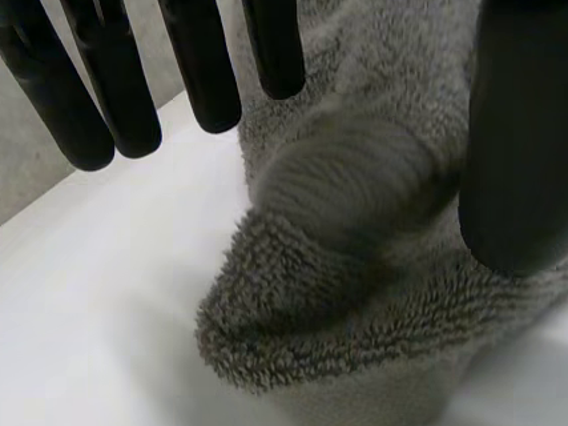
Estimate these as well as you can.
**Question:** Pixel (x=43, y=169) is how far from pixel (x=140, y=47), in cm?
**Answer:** 18.8 cm

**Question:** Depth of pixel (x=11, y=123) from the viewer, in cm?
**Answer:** 55.7 cm

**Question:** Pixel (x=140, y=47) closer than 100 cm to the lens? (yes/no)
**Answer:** Yes

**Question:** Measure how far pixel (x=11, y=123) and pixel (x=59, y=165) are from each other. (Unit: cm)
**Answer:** 6.8 cm

